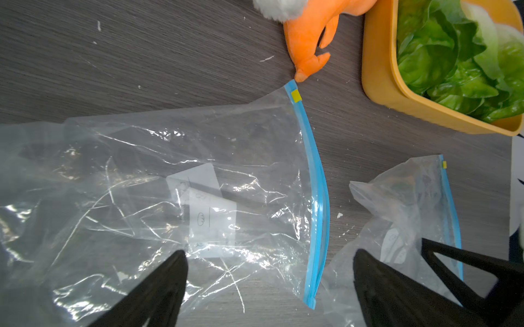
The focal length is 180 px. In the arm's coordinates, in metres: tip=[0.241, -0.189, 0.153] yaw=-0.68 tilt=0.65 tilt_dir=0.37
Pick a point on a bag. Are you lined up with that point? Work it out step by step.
Bag: at (124, 188)
Spot straight below the gripper: (226, 210)
Offset right in the picture ≈ -0.107 m
Offset up in the picture ≈ 0.028 m
Picture right, in the arm's axes = (cos(yaw), sin(yaw)) = (cos(-0.68), sin(-0.68)) = (0.778, -0.629)
Picture up, in the arm's axes = (-sin(yaw), cos(yaw)) = (0.629, 0.778)
Move = offset right · picture right + offset up · picture up = -0.107 · (0.778, -0.629) + 0.028 · (0.629, 0.778) = (-0.066, 0.089) m
Goal = tip + move = (0.241, -0.189) + (-0.066, 0.089) = (0.175, -0.100) m
Length of the move = √((-0.066)² + 0.089²) = 0.111 m
Lined up (within 0.02 m)? 0.111 ≥ 0.02, so no
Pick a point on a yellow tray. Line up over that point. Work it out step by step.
Yellow tray: at (386, 89)
Spot straight below the gripper: (226, 210)
Offset right in the picture ≈ 0.213 m
Offset up in the picture ≈ 0.153 m
Picture right, in the arm's axes = (cos(yaw), sin(yaw)) = (cos(-0.68), sin(-0.68)) = (0.778, -0.629)
Picture up, in the arm's axes = (-sin(yaw), cos(yaw)) = (0.629, 0.778)
Move = offset right · picture right + offset up · picture up = 0.213 · (0.778, -0.629) + 0.153 · (0.629, 0.778) = (0.262, -0.015) m
Goal = tip + move = (0.241, -0.189) + (0.262, -0.015) = (0.503, -0.204) m
Length of the move = √(0.262² + (-0.015)²) = 0.262 m
Lined up to begin with (within 0.02 m)? 0.262 ≥ 0.02, so no
